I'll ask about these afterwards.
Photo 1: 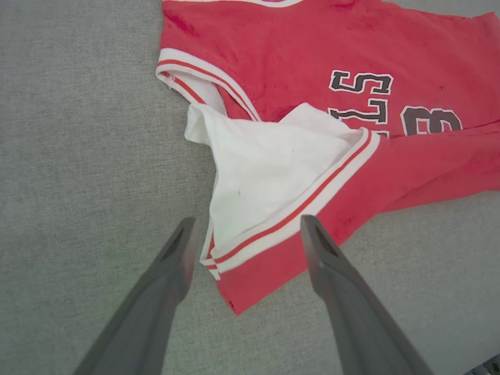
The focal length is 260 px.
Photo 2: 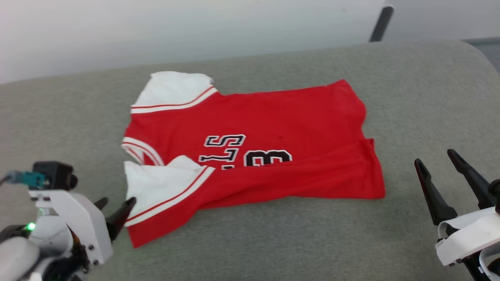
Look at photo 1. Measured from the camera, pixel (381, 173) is 19.5 centimetres away.
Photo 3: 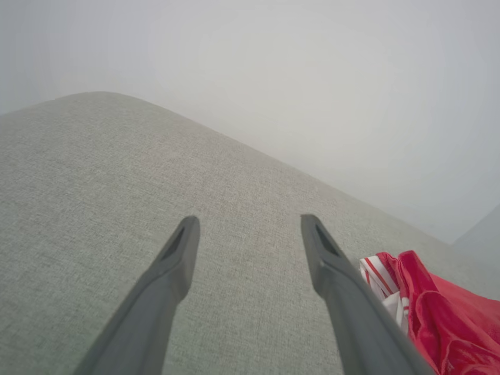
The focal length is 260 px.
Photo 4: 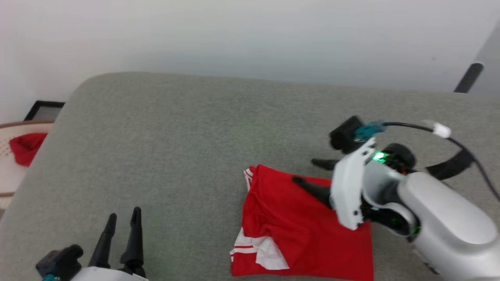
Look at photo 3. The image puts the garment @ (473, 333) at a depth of 18.8 centimetres.
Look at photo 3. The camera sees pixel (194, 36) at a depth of 50.1 centimetres.
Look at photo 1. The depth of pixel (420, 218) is 22.6 centimetres.
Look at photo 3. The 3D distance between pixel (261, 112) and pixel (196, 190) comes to 34.2 centimetres.
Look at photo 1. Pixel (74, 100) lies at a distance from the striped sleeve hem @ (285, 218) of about 17.4 centimetres.
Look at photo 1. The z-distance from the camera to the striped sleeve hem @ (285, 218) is 16.7 centimetres.
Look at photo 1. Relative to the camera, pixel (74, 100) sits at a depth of 18.4 centimetres.
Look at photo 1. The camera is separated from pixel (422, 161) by 20.7 centimetres.
